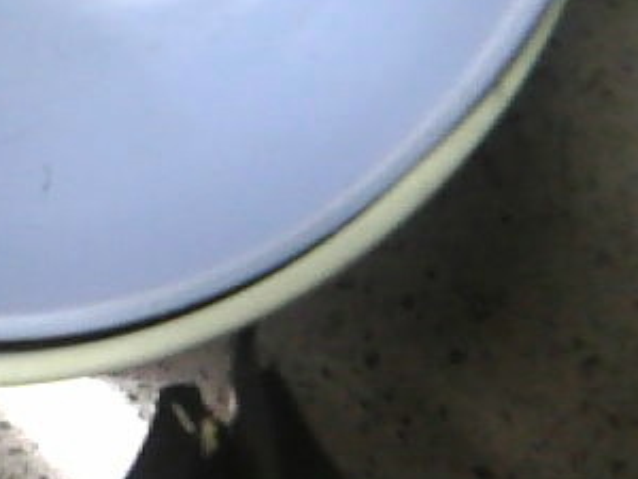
The 3D distance between pixel (205, 135) and pixel (205, 411) comes to 0.038 m.
The 3D distance between pixel (622, 350) and pixel (224, 222) comes to 0.076 m.
The 3D distance between pixel (217, 382) and pixel (300, 45) comes to 0.057 m.
Measured from the camera, the farther of pixel (217, 382) and pixel (224, 222) is pixel (217, 382).
The distance between the camera and pixel (300, 45) comes out to 0.131 m.
The distance between the camera and pixel (205, 411) comes out to 0.104 m.
